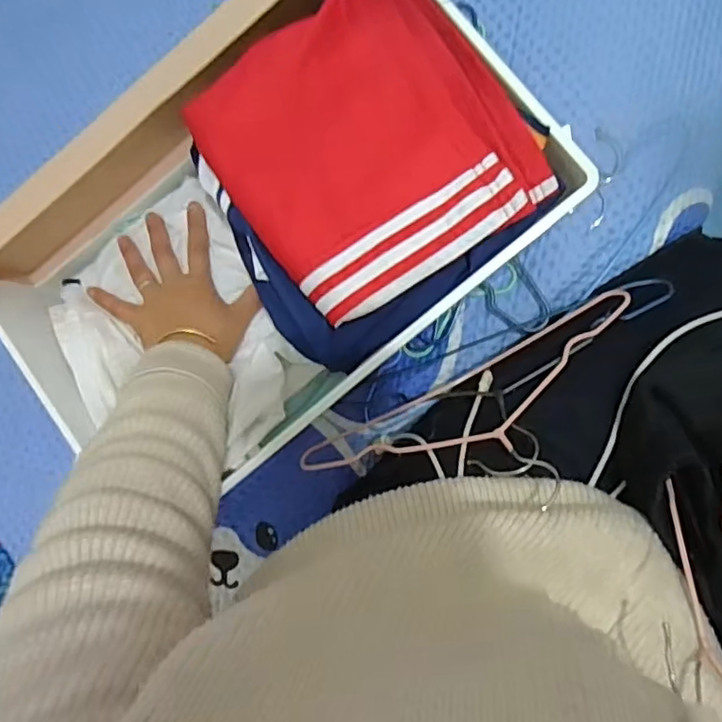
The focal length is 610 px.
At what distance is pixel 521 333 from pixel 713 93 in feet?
0.915

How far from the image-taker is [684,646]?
0.358 meters

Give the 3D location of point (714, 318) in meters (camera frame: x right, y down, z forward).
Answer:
(0.261, -0.032, 0.457)

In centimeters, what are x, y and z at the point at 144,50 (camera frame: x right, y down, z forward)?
(-22.1, -31.7, 61.3)

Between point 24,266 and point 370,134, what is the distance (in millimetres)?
344

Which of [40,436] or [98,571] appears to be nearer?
[98,571]

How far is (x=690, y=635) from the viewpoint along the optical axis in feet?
1.190

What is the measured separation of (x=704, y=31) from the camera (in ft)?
1.792

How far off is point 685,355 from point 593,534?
160 millimetres

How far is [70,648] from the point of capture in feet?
0.797

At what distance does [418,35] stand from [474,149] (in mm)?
96

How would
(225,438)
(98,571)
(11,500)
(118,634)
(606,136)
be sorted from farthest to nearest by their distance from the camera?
(11,500)
(606,136)
(225,438)
(98,571)
(118,634)

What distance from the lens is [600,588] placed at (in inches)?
14.01

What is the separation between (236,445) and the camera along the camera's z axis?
50.4 cm

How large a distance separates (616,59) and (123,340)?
0.500 metres

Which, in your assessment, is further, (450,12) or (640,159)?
(640,159)

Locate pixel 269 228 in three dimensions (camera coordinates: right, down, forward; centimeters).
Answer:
(-6.7, -9.7, 44.5)

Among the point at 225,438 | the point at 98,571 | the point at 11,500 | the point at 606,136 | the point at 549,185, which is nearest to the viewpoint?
the point at 98,571

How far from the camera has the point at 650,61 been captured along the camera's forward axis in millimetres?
538

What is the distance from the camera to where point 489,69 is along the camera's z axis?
0.434 m

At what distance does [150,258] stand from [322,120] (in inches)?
8.35

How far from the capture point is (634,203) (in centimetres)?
54.0

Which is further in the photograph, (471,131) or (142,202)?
(142,202)
